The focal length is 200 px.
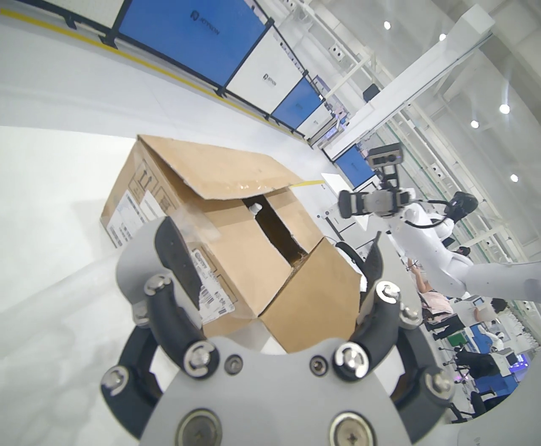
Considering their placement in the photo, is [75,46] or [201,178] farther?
[75,46]

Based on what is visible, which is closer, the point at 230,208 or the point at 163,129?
the point at 230,208

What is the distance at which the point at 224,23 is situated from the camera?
206.5 centimetres

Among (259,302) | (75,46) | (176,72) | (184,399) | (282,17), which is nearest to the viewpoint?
(184,399)

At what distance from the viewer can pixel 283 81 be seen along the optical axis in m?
3.35

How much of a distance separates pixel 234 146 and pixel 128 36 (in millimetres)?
1376

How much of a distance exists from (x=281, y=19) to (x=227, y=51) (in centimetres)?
325.0

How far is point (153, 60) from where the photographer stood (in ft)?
6.75

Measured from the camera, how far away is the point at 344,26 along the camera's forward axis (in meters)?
4.53

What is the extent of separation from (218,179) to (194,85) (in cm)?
299.1

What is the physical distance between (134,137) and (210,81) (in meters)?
1.87

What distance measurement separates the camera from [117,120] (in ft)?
4.22

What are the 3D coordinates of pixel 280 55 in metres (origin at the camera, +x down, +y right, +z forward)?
(-2.440, 0.057, 2.846)

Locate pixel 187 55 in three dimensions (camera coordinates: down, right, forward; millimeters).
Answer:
(-1892, -1008, 2170)

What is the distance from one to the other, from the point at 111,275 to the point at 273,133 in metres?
4.00

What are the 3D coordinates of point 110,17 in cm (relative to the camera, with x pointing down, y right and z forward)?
(-173.8, -140.1, 150.9)

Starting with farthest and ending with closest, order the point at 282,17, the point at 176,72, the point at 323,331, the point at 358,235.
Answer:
the point at 282,17
the point at 358,235
the point at 176,72
the point at 323,331

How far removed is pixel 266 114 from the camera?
153.53 inches

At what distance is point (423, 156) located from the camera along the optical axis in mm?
5504

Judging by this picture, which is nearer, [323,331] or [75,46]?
[323,331]

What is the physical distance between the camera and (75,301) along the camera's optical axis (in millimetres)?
224

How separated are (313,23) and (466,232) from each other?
6.67 metres

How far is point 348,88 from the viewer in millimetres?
5242
